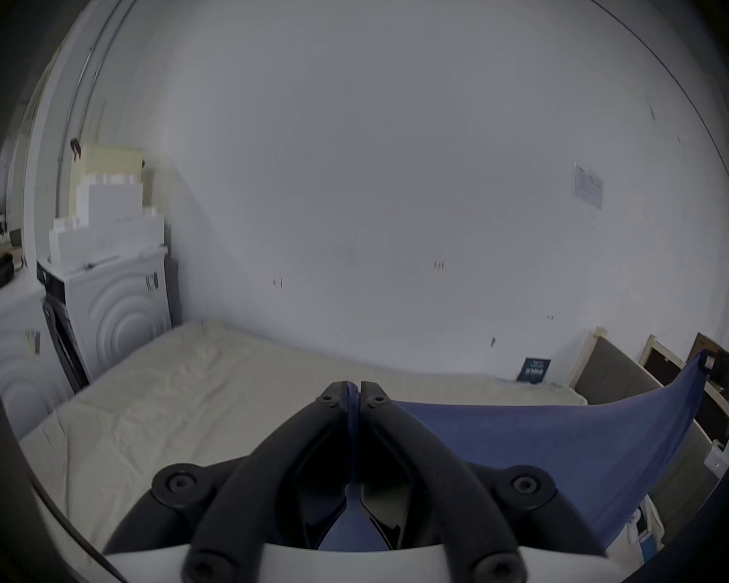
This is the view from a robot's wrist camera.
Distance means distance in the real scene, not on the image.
- How far does pixel (422, 368) sit from pixel (514, 296)?
- 508 mm
- Quick check: how far is pixel (170, 271) from pixel (173, 458)?
- Just about 1028 mm.
- Say whether pixel (428, 342) is located less than 2100 mm from the camera that shot this. Return a boolean.
- true
- Which of pixel (170, 271) and pixel (514, 296) is at the greater distance from the camera?
- Pixel (170, 271) is the farther one.
